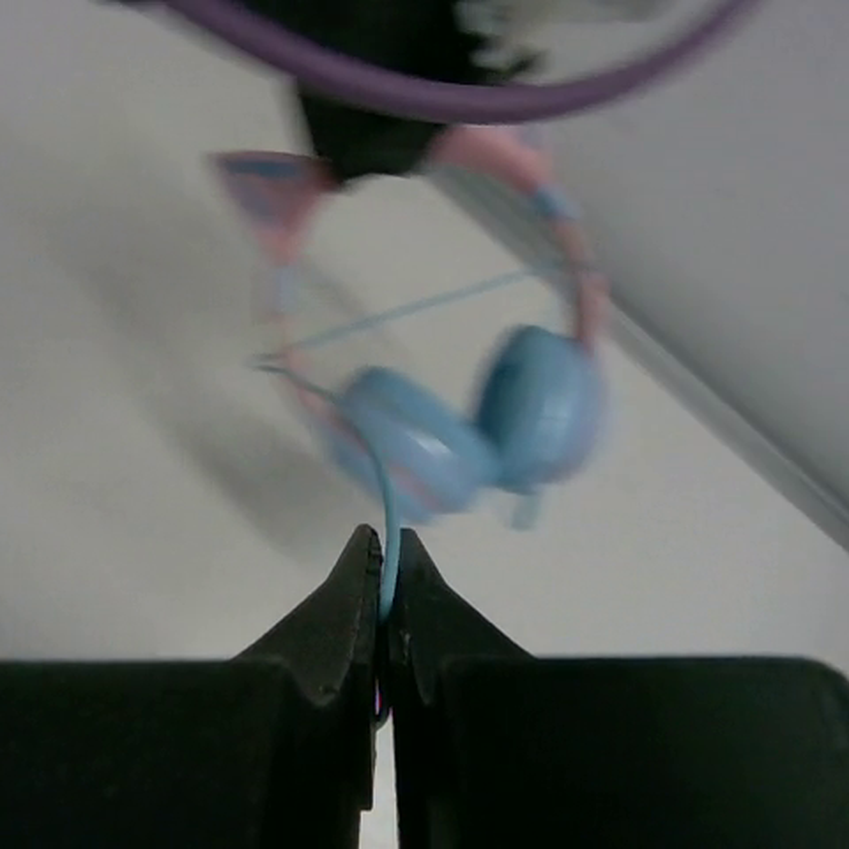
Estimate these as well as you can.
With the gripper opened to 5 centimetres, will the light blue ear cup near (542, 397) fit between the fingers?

no

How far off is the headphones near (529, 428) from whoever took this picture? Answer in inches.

approximately 14.0 inches

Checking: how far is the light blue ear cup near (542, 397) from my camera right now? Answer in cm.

approximately 35.4 centimetres

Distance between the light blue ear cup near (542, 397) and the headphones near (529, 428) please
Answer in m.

approximately 0.017 metres

